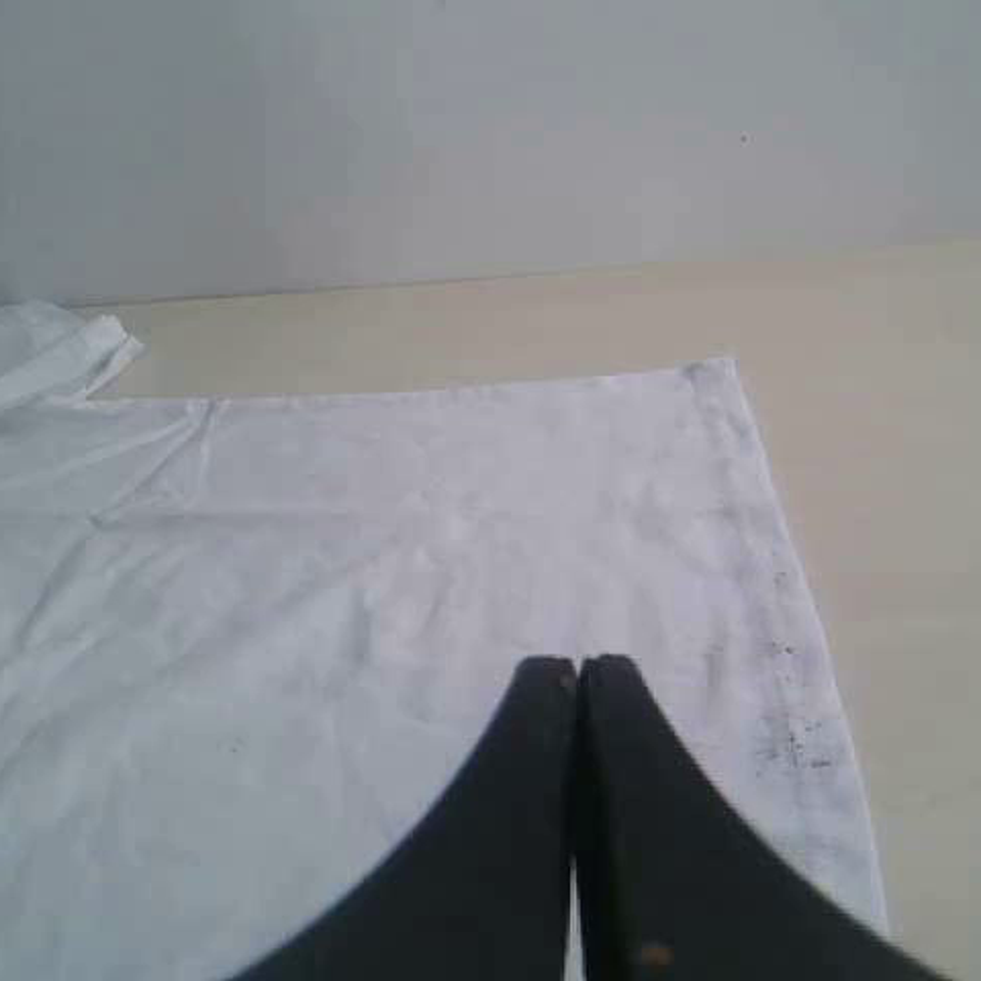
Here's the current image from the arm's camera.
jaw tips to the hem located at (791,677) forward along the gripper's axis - 0.208 m
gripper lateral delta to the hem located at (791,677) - 0.081 m right
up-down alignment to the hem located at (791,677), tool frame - 0.130 m down
